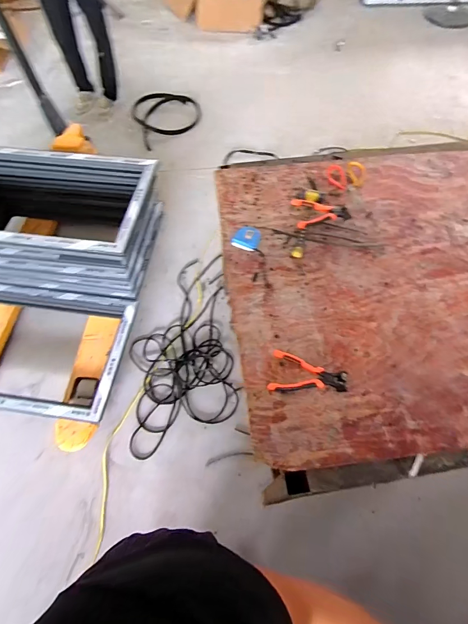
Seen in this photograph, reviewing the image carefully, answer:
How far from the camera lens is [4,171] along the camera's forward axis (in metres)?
1.669

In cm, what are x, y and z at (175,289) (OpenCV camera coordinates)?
(-29.6, -11.5, 178.7)

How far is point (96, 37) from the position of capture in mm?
2227

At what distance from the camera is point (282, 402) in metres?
0.762

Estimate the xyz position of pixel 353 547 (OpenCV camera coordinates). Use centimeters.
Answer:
(41.6, 81.7, 122.9)

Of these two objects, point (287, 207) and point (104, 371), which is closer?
point (287, 207)

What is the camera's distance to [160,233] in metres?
1.898

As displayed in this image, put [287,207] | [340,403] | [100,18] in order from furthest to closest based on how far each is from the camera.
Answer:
1. [100,18]
2. [287,207]
3. [340,403]

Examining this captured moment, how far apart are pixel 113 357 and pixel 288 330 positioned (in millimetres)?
866

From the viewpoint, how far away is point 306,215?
1067 mm

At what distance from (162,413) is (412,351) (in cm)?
101.3

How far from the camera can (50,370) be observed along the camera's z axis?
1.642m

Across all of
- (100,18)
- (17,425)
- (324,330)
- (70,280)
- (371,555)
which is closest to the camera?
(324,330)

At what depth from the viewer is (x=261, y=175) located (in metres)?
1.157

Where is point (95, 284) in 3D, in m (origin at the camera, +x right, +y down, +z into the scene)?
(-0.606, -0.119, 1.544)

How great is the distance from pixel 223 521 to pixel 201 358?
0.644 metres

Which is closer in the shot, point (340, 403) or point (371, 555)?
point (340, 403)

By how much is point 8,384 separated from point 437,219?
175.6cm

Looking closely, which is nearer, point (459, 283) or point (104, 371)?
point (459, 283)

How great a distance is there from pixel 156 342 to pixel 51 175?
1032mm

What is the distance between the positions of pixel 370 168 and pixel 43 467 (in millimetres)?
1612

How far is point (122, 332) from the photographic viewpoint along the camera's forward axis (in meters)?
1.506

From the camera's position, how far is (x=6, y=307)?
1649 mm
